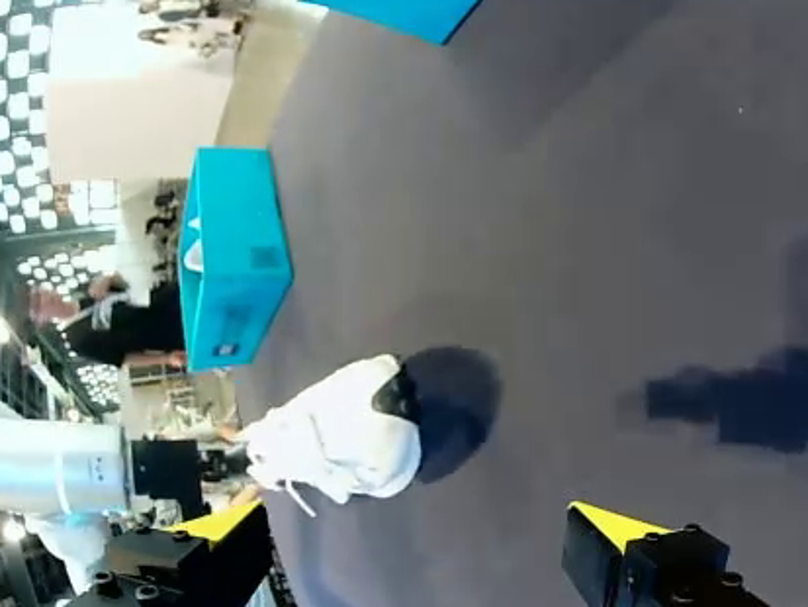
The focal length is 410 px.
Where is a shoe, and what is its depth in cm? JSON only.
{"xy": [345, 437], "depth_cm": 28.7}
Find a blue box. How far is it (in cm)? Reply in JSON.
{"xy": [231, 300], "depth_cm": 59.9}
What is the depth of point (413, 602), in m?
0.436
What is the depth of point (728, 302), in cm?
16.3
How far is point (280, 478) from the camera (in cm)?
34.1
